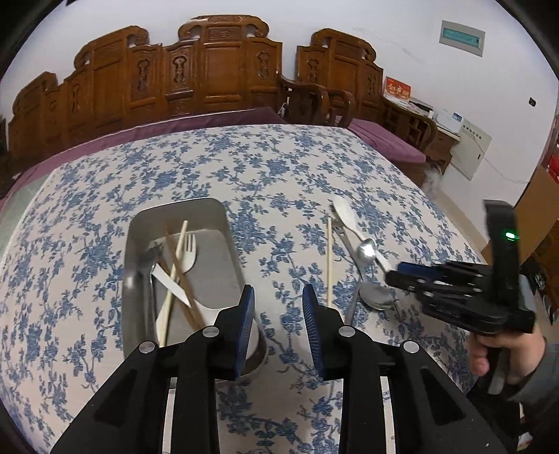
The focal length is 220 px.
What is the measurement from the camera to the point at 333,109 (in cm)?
84.3

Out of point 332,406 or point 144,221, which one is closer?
point 332,406

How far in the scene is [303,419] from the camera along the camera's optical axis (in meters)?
0.147

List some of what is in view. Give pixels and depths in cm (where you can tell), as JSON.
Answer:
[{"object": "white knife", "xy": [171, 283], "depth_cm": 20.2}, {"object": "single chopstick", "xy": [328, 258], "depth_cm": 28.0}, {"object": "white fork", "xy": [189, 257], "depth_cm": 24.5}, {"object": "white spoon", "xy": [346, 217], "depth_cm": 33.3}, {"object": "steel tray", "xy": [231, 251], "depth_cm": 26.9}, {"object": "table", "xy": [87, 224]}]

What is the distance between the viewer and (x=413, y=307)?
242 millimetres

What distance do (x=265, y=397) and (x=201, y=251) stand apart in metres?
0.188

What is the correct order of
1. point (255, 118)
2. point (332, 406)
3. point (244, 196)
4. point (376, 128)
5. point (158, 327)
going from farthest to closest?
point (376, 128)
point (255, 118)
point (244, 196)
point (158, 327)
point (332, 406)

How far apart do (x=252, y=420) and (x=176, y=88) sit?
1355 mm

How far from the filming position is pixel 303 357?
0.193 meters

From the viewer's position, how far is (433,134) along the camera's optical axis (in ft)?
3.039

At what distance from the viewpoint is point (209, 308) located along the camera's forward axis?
8.47 inches

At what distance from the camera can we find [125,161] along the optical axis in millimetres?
413

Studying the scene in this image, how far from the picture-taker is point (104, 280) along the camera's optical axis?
211mm

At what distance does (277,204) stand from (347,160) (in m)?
0.276

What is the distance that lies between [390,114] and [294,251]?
152.0 centimetres

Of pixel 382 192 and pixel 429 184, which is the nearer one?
pixel 382 192

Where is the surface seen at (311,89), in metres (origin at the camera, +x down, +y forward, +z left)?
(-0.608, 0.726, -0.131)

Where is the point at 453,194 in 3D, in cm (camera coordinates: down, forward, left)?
(-36.2, 133.3, -145.5)
